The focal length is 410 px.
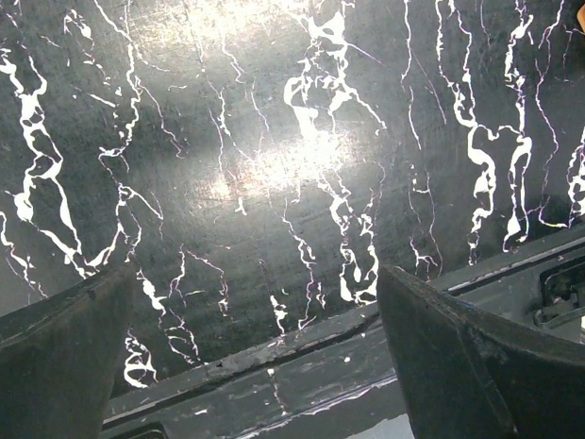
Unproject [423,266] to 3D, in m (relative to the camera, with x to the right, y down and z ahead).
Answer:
(0.123, 0.045, 0.396)

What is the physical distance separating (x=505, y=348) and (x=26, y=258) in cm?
32.1

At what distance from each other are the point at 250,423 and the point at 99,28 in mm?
368

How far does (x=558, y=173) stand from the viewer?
40.6cm

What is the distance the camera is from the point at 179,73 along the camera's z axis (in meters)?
0.284

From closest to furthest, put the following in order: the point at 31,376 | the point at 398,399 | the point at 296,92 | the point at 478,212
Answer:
the point at 31,376, the point at 296,92, the point at 478,212, the point at 398,399

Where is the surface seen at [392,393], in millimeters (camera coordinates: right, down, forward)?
(103, 182, 432)

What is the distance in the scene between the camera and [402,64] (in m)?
0.329

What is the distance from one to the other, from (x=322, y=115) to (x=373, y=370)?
262mm

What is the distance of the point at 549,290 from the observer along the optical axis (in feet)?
1.455

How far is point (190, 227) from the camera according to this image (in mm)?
320

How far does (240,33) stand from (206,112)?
6.0 cm

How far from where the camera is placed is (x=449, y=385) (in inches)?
3.78

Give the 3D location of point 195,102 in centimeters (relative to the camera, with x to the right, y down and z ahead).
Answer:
(-7.1, -8.5, 29.3)

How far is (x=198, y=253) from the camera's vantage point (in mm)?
329

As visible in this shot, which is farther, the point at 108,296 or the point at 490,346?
the point at 108,296

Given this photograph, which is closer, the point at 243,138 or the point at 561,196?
the point at 243,138

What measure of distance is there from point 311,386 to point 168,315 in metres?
0.165

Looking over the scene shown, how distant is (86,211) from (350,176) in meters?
0.211

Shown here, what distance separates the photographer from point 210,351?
36.0 centimetres

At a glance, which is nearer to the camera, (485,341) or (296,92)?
(485,341)

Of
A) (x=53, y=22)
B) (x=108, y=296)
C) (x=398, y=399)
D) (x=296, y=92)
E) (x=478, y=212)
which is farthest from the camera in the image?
(x=398, y=399)

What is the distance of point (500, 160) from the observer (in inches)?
15.07
